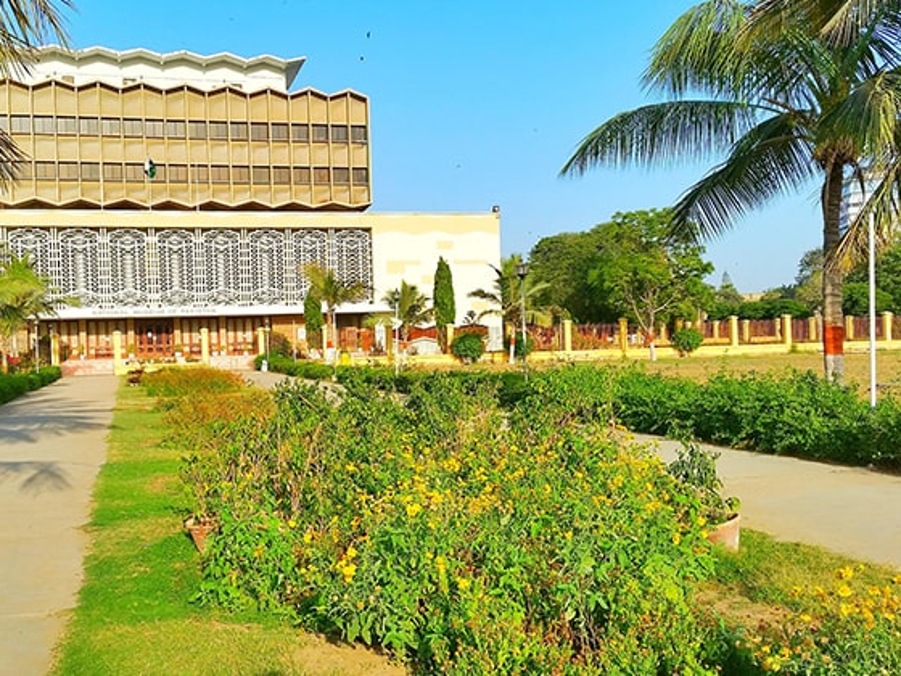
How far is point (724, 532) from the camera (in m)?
5.656
